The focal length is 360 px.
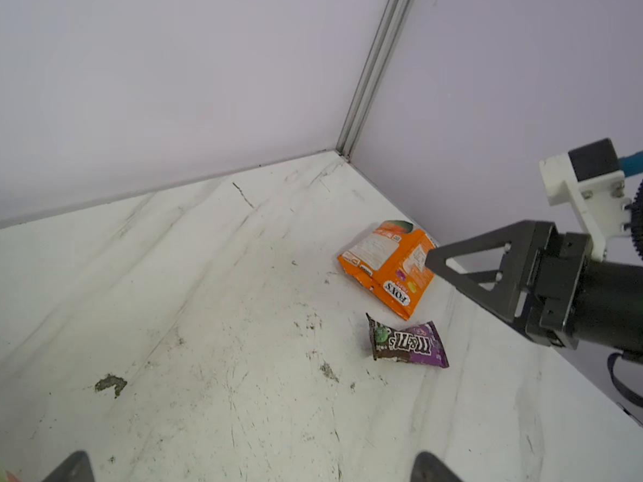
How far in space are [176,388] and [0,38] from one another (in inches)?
16.07

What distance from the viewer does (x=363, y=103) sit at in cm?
82.4

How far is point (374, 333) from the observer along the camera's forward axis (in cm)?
48.9

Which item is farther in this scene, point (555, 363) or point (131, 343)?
point (555, 363)

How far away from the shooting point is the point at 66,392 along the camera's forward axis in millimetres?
334

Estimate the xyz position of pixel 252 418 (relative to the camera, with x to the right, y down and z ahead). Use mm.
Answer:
(-77, 184, 387)

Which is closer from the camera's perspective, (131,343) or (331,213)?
(131,343)

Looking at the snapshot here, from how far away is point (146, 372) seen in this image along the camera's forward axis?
377 millimetres

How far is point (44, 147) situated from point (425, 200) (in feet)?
2.23

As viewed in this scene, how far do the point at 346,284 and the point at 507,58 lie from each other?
0.41 m

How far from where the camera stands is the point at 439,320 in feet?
1.92

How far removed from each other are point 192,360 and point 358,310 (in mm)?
249

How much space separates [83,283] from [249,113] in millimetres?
388

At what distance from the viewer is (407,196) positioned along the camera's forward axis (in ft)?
2.73

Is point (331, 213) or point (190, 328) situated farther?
point (331, 213)

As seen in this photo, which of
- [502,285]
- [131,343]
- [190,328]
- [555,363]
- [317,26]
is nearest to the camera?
[502,285]

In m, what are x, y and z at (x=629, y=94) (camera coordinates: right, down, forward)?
(0.383, -0.171, 0.559)

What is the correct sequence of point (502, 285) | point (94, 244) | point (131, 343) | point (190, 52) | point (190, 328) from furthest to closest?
point (190, 52), point (94, 244), point (190, 328), point (131, 343), point (502, 285)

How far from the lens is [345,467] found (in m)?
0.39

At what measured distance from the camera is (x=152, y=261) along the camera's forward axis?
0.48 metres

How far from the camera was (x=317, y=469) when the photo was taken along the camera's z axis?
376 mm

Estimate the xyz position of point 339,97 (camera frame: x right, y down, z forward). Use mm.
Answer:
(28, -274, 793)

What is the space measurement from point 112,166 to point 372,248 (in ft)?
1.39
